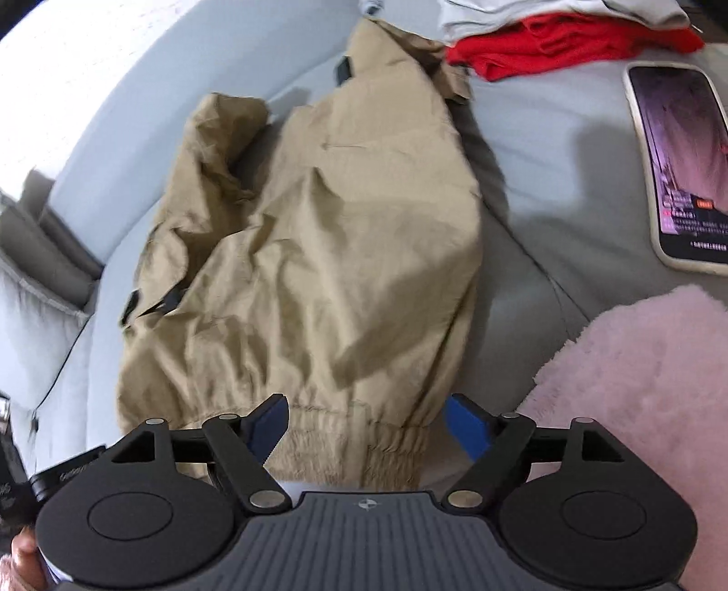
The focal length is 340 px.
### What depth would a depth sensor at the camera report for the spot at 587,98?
0.18 metres.

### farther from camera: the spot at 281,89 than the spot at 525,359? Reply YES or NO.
YES.

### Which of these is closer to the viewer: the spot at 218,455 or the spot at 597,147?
The spot at 218,455.

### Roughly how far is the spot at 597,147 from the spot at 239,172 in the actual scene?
0.43 metres.

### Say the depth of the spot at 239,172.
0.42 metres.

